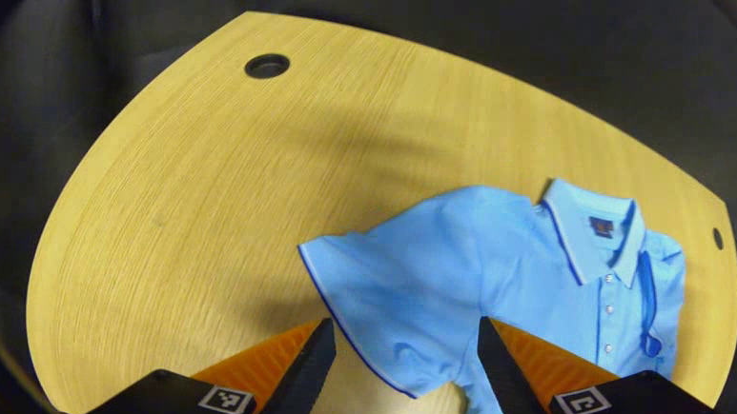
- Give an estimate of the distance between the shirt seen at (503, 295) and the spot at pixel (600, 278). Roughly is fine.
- 11 centimetres
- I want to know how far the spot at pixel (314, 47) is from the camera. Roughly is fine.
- 35 centimetres
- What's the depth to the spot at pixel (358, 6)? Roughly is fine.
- 34 centimetres
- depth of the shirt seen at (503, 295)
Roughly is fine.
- 22 centimetres
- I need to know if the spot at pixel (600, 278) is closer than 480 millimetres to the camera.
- Yes
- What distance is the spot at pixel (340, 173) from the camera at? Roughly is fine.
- 27 centimetres
